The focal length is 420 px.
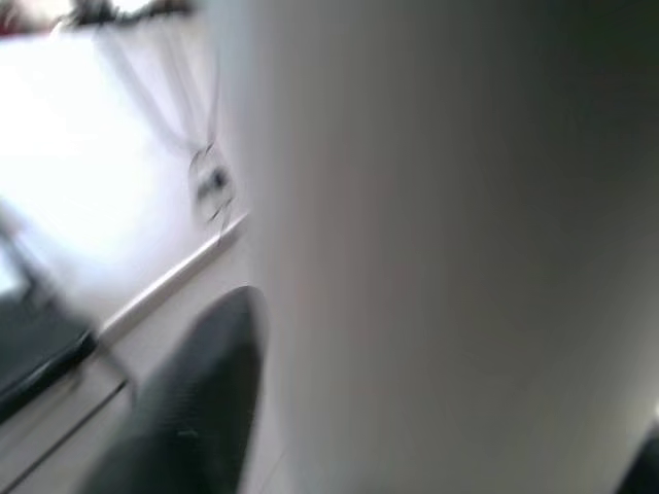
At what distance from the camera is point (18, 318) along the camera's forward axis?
32.87 inches

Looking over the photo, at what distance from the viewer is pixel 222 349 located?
7.7cm

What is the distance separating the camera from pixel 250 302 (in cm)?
9.2

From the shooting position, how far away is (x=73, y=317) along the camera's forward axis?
0.83 metres

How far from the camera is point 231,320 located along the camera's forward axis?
84mm

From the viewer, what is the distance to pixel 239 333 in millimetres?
82

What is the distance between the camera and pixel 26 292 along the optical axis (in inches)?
33.85

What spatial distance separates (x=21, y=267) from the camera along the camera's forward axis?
869mm

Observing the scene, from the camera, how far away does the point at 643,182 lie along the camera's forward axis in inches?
3.47
